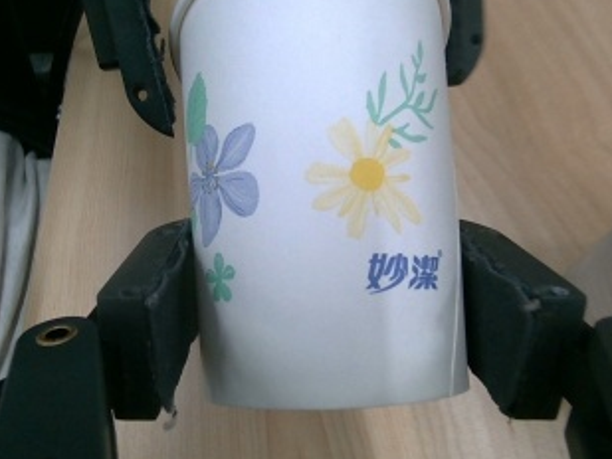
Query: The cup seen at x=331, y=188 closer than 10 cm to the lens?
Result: Yep
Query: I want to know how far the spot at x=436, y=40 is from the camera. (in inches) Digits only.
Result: 3.3
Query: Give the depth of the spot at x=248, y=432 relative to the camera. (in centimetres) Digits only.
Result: 17.3
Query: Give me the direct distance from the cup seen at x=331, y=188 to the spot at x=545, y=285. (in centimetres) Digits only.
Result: 3.7
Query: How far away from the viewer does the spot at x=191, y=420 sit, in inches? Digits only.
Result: 7.0
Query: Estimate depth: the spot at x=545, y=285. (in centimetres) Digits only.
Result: 6.9
